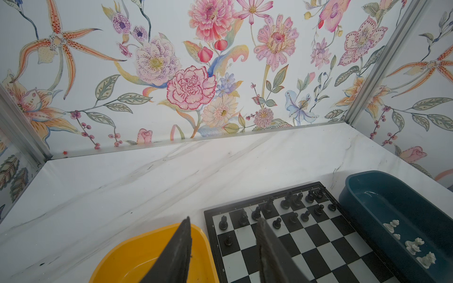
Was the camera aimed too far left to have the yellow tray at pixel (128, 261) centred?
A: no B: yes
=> A: no
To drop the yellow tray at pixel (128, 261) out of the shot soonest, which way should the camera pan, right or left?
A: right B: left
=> A: right
